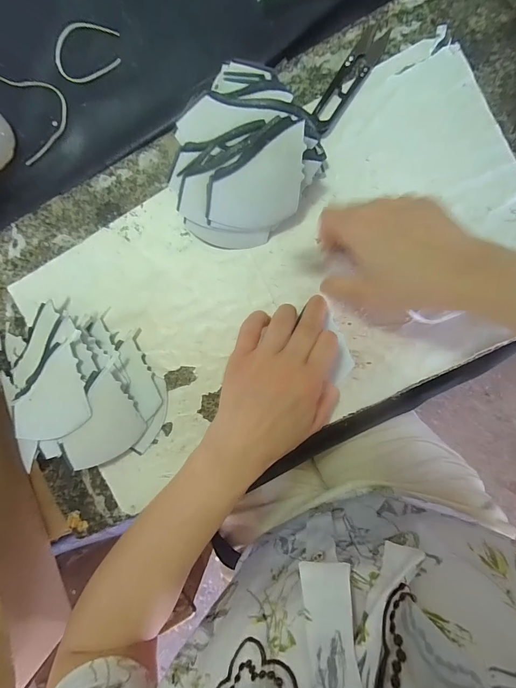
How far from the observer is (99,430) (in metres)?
0.308

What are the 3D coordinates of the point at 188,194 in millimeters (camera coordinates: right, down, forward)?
(-57, -123, 283)

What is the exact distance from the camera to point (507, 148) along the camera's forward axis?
0.943ft

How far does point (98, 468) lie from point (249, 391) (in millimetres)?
184

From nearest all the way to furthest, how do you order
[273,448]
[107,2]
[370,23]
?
[273,448]
[370,23]
[107,2]

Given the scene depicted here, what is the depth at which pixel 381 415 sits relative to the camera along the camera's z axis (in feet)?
1.444

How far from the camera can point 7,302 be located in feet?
1.100

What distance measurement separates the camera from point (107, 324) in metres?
0.325

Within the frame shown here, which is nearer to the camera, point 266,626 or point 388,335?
point 266,626

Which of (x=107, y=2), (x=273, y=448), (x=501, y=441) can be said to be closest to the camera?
(x=273, y=448)

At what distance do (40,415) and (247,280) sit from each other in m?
0.216

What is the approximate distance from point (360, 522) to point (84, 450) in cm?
26.3

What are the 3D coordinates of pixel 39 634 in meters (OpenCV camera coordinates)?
(-0.196, 0.261, 0.309)

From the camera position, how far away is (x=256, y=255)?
1.018 feet

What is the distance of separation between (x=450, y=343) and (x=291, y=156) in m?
0.202

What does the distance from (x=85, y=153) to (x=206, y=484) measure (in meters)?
0.332

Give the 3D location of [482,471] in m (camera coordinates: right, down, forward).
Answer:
(0.697, 0.395, 1.068)

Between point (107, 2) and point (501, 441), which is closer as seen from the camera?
point (107, 2)

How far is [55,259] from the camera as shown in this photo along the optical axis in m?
0.328

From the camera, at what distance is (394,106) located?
294 mm

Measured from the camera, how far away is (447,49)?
28.8 cm

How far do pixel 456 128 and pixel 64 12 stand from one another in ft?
1.253
